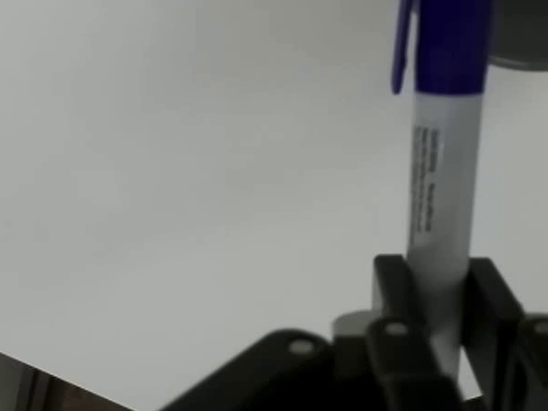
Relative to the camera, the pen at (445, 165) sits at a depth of 14.0 cm.
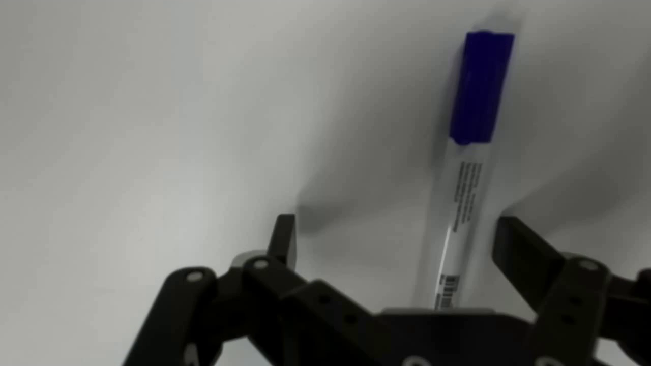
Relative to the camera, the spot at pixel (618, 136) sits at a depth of 14.5 cm.
